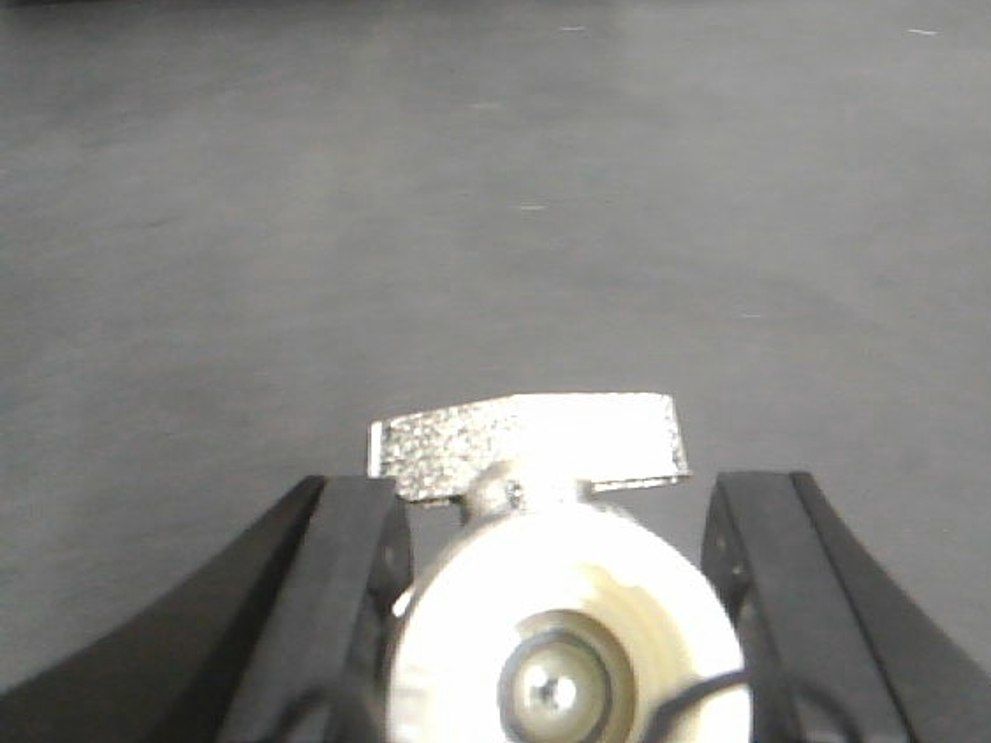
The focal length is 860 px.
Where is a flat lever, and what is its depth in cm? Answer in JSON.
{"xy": [530, 442], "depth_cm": 14.6}
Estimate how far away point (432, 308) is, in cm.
56.9
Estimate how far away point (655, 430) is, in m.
0.153
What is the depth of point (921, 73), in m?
0.758
